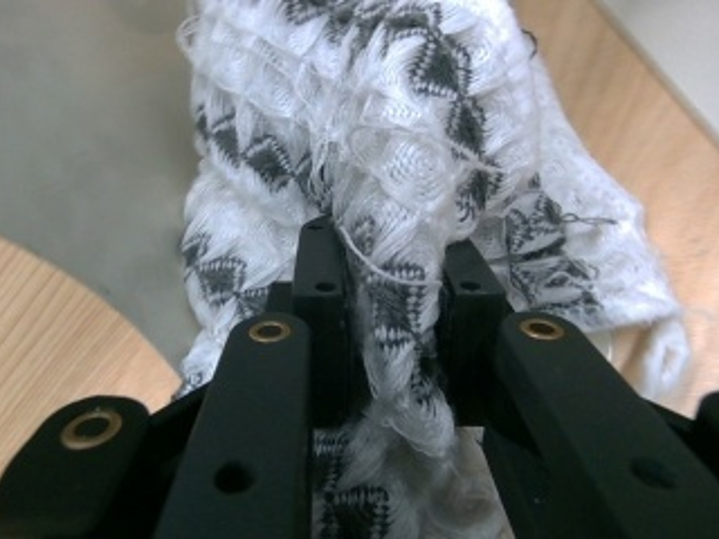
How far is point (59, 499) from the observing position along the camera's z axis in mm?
49

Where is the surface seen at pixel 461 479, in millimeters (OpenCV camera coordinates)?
(18, 38, 87)

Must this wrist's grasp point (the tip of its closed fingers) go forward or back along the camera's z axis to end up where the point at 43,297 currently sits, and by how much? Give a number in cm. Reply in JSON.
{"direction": "forward", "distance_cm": 3.2}

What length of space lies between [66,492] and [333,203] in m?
0.064

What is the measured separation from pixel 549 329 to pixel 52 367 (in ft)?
0.425

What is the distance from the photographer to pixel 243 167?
105 millimetres

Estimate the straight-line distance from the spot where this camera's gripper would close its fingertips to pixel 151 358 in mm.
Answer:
66

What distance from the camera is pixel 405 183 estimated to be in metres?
0.086

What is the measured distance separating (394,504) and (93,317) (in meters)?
0.100

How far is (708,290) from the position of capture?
0.100 meters

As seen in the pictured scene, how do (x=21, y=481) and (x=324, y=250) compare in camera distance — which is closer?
(x=21, y=481)

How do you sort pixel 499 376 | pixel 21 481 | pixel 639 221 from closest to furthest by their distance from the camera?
pixel 21 481, pixel 499 376, pixel 639 221

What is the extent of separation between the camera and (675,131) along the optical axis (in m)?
0.115

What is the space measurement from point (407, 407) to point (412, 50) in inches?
2.52

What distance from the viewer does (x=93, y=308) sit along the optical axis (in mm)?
138

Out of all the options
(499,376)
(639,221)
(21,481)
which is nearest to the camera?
(21,481)

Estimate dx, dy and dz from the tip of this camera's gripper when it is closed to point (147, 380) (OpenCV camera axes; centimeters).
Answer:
(-6.1, 2.6, 1.0)

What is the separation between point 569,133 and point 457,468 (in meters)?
0.070

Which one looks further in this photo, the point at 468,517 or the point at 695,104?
the point at 695,104

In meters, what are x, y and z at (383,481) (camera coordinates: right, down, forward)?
(0.004, 0.038, 0.088)

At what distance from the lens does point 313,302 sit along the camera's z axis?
0.261 ft

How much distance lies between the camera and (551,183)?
0.097 m

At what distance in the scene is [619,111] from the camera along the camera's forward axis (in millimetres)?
121

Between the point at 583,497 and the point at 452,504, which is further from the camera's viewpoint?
the point at 452,504

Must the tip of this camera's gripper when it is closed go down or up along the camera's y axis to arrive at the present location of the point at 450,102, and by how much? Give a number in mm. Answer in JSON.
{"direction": "up", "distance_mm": 33}

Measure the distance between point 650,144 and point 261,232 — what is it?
0.093 m

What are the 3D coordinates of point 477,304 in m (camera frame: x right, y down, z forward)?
(0.019, 0.006, 0.080)
